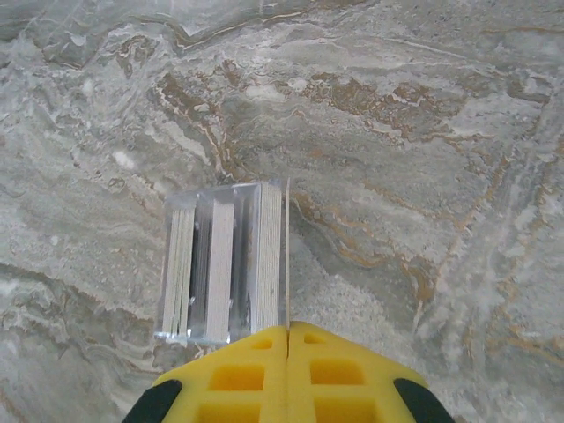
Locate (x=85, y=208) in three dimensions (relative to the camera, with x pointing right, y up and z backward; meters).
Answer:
(-0.201, 0.004, -0.348)

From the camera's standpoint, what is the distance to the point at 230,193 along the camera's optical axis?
222 mm

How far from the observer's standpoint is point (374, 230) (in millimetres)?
248

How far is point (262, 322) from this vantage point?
0.189m

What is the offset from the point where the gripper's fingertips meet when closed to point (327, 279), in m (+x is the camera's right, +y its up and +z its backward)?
(0.031, -0.014, -0.160)

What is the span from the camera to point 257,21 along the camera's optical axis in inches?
12.44

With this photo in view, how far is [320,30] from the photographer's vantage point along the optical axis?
0.292 metres

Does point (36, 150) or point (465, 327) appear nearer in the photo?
point (465, 327)

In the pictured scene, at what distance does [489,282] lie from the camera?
0.218m

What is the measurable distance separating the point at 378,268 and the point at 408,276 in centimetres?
2.0

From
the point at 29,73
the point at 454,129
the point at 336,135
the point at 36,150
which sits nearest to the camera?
the point at 454,129

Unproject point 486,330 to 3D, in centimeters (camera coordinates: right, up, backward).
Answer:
(12.8, -7.5, -21.4)

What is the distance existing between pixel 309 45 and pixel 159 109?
0.157 meters

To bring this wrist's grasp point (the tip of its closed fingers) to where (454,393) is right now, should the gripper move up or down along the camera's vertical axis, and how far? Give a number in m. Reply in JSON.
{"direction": "down", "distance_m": 0.078}

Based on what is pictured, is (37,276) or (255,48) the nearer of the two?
(255,48)

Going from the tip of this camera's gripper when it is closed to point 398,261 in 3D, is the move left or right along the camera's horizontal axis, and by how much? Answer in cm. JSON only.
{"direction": "right", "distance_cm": 7.9}

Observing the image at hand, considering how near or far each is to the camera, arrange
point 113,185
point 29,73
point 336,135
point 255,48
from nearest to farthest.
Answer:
point 336,135 < point 255,48 < point 113,185 < point 29,73

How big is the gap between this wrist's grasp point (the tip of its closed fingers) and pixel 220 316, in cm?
12.5

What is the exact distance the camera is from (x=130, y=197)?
33.0 centimetres

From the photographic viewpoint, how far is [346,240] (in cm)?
25.4

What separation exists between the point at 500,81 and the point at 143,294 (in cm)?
32.9

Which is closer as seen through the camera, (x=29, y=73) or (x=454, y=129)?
(x=454, y=129)

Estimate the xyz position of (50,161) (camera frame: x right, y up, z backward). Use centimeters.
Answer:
(-25.8, 5.6, -37.9)

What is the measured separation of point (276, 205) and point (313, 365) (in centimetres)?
13.4

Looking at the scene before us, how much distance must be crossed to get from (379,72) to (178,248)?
0.202 metres

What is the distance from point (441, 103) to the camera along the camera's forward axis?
0.813ft
